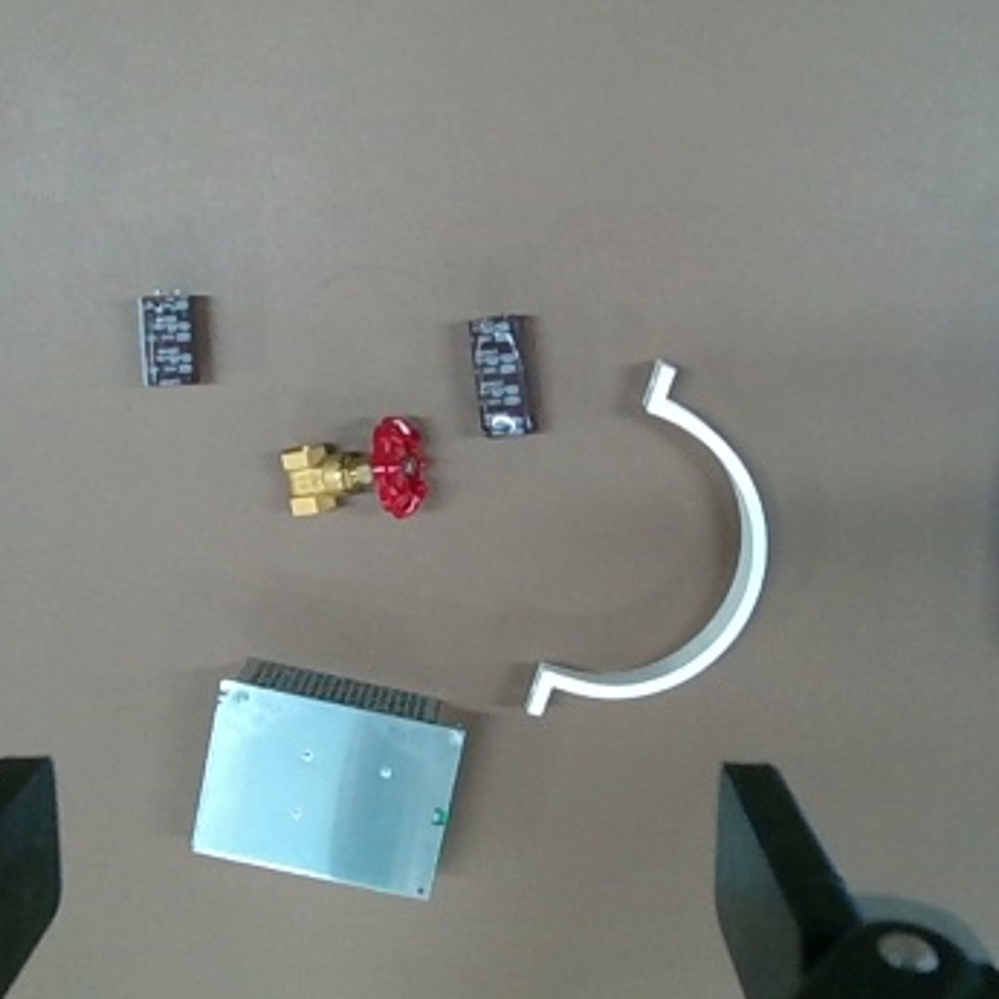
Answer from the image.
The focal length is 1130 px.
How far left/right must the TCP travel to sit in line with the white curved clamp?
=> Right: 13.4 cm.
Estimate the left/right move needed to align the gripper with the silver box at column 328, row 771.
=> Left: 5.8 cm.
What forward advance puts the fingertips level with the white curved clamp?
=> 41.5 cm.
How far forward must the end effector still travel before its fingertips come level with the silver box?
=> 40.6 cm.
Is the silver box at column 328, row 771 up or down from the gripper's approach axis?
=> Down.
